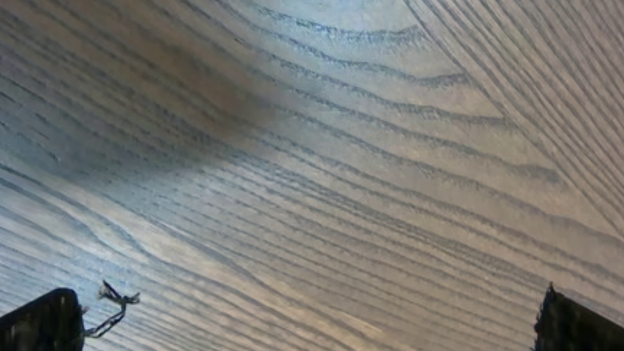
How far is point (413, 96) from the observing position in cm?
19.2

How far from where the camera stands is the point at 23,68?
5.75 inches

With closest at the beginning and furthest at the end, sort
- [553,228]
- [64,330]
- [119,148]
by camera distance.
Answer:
[64,330]
[119,148]
[553,228]

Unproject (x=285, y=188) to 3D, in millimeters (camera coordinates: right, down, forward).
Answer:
(-11, 5, 193)

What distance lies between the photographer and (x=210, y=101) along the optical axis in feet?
0.552

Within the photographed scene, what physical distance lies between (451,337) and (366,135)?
0.142 meters

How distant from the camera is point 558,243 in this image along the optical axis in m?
0.260

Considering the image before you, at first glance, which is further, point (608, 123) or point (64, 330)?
point (608, 123)

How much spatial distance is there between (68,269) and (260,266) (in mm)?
75

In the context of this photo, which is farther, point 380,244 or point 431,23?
point 380,244

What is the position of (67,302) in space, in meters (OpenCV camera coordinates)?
(-0.047, 0.024, 0.092)

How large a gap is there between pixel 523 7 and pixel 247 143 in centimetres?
12.6

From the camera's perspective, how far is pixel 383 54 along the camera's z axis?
0.590ft

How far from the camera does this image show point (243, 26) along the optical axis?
16.0 cm

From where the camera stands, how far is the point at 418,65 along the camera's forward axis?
187 mm

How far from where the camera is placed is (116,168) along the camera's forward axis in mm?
169

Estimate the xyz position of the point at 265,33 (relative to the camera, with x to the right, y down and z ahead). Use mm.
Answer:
(-17, -50, 164)

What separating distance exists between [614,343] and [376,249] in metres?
0.149

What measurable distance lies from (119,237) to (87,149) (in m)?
0.037

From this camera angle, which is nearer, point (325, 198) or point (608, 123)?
point (325, 198)

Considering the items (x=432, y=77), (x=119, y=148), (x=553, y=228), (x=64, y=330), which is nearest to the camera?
(x=64, y=330)

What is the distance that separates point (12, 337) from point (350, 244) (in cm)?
15.5

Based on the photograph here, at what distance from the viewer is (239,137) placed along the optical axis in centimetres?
17.8
